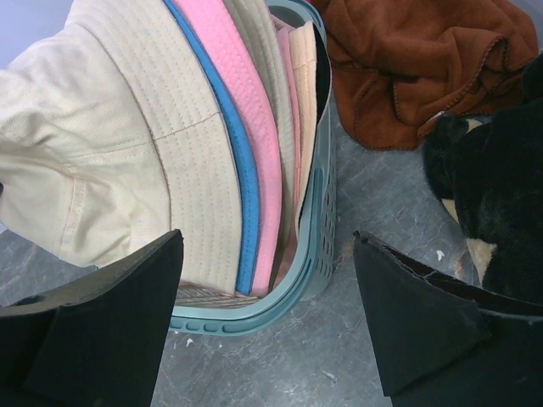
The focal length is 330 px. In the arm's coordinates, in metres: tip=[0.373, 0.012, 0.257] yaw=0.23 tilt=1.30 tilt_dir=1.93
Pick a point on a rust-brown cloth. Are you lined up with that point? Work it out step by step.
Rust-brown cloth: at (411, 59)
Spot straight below the gripper: (314, 270)
Gap right in the picture ≈ 0.092 m
Gap up in the picture ≈ 0.242 m
Picture right, in the arm's axes = (cos(yaw), sin(yaw)) = (cos(0.23), sin(0.23)) = (0.974, 0.228)
Picture up, in the arm's axes = (-sin(yaw), cos(yaw)) = (-0.228, 0.974)
Move = gap right × picture right + gap up × picture up = 0.092 × (0.974, 0.228) + 0.242 × (-0.228, 0.974) = (0.034, 0.257) m
Target = tip + move = (0.373, 0.012) + (0.034, 0.257) = (0.407, 0.269) m
Length of the move = √(0.034² + 0.257²) = 0.259 m
Lined up (within 0.02 m)? 0.259 ≥ 0.02, so no
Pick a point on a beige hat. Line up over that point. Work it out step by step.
Beige hat: at (115, 154)
Spot straight below the gripper: (314, 270)
Gap right in the picture ≈ -0.103 m
Gap up in the picture ≈ 0.066 m
Picture right, in the arm's axes = (cos(yaw), sin(yaw)) = (cos(0.23), sin(0.23)) = (0.974, 0.228)
Picture up, in the arm's axes = (-sin(yaw), cos(yaw)) = (-0.228, 0.974)
Move = gap right × picture right + gap up × picture up = -0.103 × (0.974, 0.228) + 0.066 × (-0.228, 0.974) = (-0.115, 0.041) m
Target = tip + move = (0.373, 0.012) + (-0.115, 0.041) = (0.258, 0.053) m
Length of the move = √((-0.115)² + 0.041²) = 0.122 m
Lined up to begin with (within 0.02 m)? 0.122 ≥ 0.02, so no
